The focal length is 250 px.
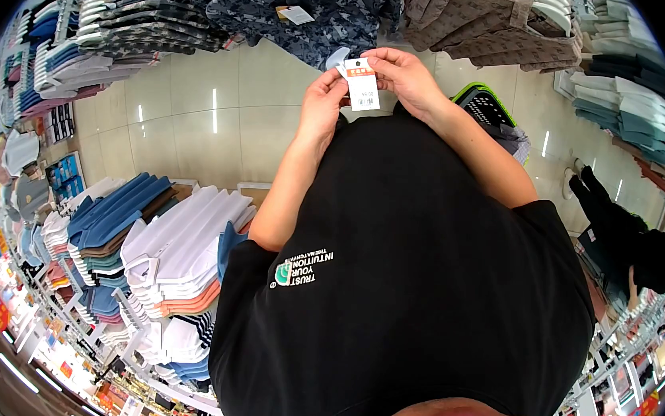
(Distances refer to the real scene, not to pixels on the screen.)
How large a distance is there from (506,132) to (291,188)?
3.955 ft

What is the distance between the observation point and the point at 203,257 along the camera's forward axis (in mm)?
800

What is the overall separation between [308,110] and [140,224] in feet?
3.436

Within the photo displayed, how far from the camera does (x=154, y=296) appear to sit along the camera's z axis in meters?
0.679

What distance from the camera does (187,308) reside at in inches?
29.23

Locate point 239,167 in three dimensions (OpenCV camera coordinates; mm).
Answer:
(-649, -289, 1611)

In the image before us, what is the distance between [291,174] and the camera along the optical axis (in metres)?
0.382

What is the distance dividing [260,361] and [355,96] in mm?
384

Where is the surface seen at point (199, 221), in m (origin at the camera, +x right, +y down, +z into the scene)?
(-0.598, 0.050, 0.983)

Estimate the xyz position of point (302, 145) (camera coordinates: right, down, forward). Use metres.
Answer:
(-0.045, -0.095, 0.363)

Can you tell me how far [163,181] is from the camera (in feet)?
4.214

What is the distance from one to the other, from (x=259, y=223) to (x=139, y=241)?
81.2cm

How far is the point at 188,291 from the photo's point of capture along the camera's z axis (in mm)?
727

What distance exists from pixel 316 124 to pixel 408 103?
150mm

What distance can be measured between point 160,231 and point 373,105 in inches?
39.63

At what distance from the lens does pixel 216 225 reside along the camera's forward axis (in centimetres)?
98.2

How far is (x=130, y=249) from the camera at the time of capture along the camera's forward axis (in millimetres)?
752

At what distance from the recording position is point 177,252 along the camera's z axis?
80.0 cm
